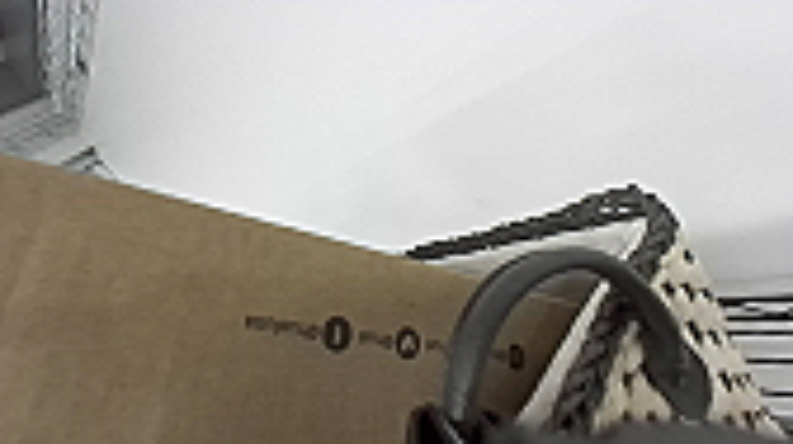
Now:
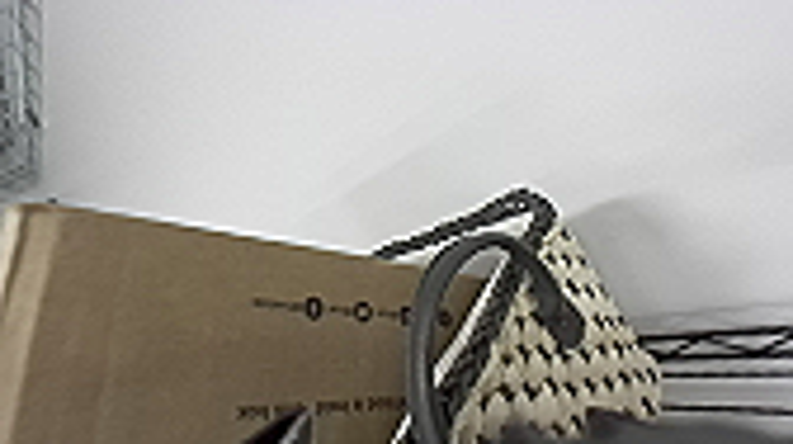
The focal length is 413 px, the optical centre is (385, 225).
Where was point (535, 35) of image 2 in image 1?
out of view
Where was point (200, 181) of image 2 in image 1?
[266, 134]
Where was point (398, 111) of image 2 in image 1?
[516, 67]
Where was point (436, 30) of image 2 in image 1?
out of view
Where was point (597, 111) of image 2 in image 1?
[757, 73]
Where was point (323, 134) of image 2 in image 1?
[420, 89]
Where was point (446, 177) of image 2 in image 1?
[558, 137]
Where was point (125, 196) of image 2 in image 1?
[175, 147]
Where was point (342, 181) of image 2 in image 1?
[434, 139]
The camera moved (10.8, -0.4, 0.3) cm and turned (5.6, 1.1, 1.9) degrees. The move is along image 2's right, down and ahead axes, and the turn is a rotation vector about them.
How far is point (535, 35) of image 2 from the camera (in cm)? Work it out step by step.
Same point in image 1: out of view, so can't triangulate
Depth ≈ 32.3 cm
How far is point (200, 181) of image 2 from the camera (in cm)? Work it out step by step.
Same point in image 1: (266, 134)
Lens distortion: small
Corrected for the turn = (266, 134) rotated by (-5.6, -1.1, -1.9) degrees = (257, 179)
Parallax in x = 257 − 200 = 57 px
Pixels from centre = 257 − 385 = -128 px
Depth = (focal length × move right − pixels from centre × move ahead) ÷ parallax = (413 × 10.8 − (-128) × 0.3) ÷ 57 = (4460.4 − (-38.4)) ÷ 57 = 4498.8 ÷ 57 = 78.9 cm
